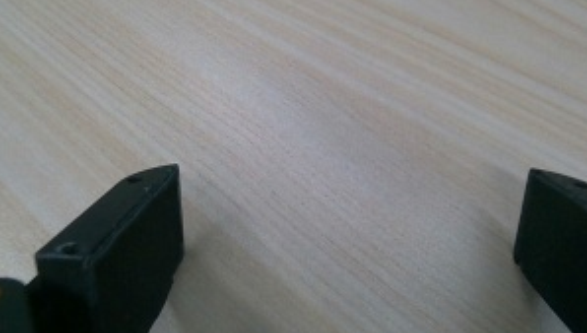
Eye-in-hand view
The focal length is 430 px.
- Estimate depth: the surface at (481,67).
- 5.1 in
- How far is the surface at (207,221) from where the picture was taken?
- 4.3 in
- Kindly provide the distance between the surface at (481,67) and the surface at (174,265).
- 4.1 in
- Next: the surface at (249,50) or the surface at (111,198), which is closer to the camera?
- the surface at (111,198)
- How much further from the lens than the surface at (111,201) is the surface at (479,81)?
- 2.1 in
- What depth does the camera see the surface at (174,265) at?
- 3.9 in
